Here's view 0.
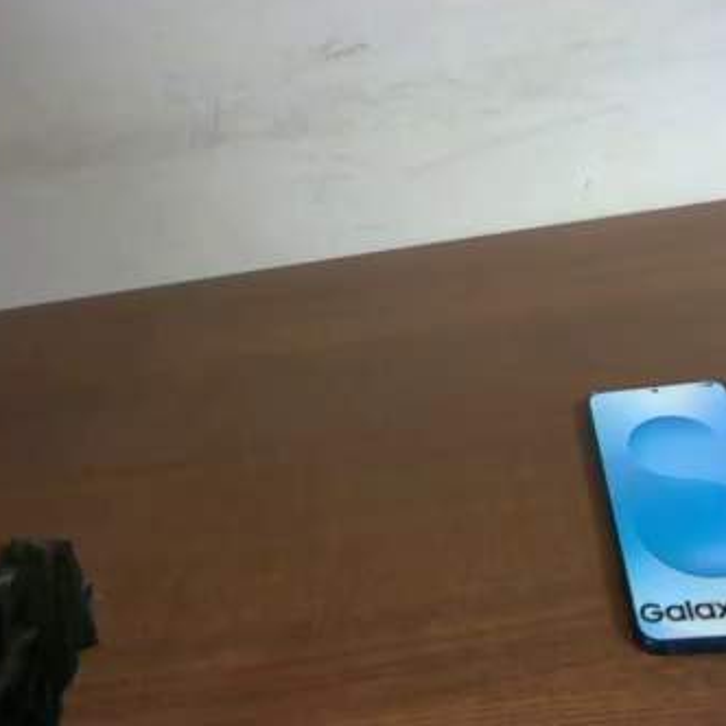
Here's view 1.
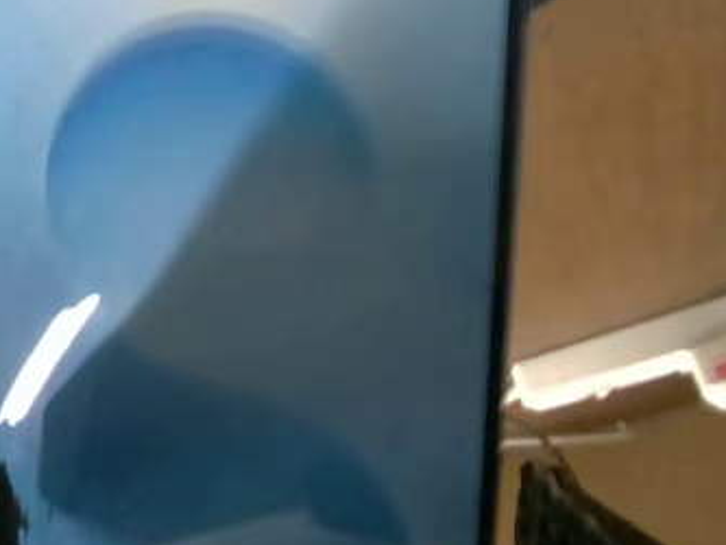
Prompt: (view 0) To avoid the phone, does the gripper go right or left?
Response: Left.

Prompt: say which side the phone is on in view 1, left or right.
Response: Left.

